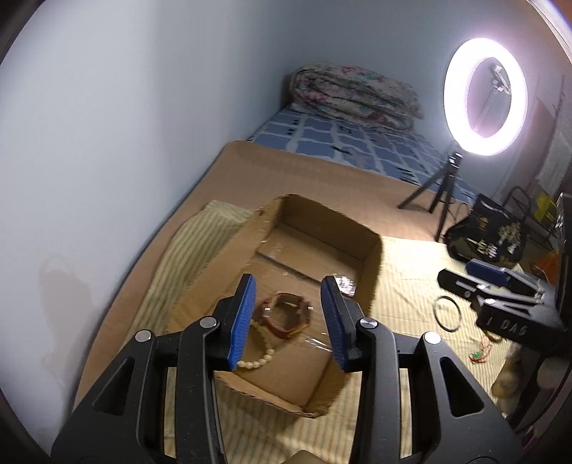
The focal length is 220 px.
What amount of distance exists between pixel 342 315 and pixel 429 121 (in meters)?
1.76

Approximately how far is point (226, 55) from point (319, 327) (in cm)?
54.7

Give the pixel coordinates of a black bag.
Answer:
[486,236]

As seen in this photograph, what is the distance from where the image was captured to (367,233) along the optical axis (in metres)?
0.31

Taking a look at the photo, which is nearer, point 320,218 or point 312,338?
point 312,338

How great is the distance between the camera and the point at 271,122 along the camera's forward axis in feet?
2.85

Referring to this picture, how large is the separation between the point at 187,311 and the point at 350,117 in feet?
3.78

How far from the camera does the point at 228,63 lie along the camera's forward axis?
15.51 inches

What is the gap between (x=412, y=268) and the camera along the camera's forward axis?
34.5cm

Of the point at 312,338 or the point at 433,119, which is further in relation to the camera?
the point at 433,119

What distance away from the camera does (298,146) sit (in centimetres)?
68.9

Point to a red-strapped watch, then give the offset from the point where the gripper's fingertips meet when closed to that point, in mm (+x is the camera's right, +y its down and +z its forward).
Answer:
(286, 316), offset (0, 77, 123)

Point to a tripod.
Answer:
(468, 96)

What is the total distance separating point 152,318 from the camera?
21.9cm

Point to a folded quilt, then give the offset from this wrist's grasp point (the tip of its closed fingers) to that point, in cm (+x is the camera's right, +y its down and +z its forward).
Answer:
(354, 96), offset (34.9, -69.5, 82.9)

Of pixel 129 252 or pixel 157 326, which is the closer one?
pixel 157 326

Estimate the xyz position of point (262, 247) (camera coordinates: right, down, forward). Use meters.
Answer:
(-0.036, 0.033, 0.323)

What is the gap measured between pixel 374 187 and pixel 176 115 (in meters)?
0.48

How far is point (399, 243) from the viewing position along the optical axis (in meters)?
0.39

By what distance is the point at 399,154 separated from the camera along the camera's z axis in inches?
33.22

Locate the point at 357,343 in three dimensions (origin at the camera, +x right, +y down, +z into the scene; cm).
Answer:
(2.5, 4.2, 6.7)

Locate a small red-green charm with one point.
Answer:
(479,353)

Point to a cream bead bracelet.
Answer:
(263, 353)
